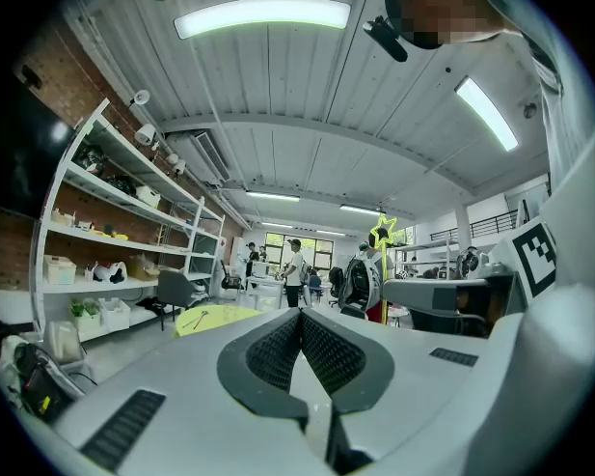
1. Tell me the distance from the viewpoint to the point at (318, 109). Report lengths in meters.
1.53
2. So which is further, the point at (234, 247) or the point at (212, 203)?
point at (234, 247)
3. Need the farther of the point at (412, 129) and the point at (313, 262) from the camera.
point at (313, 262)
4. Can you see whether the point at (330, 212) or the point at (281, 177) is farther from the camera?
point at (330, 212)
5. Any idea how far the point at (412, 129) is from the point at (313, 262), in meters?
5.09
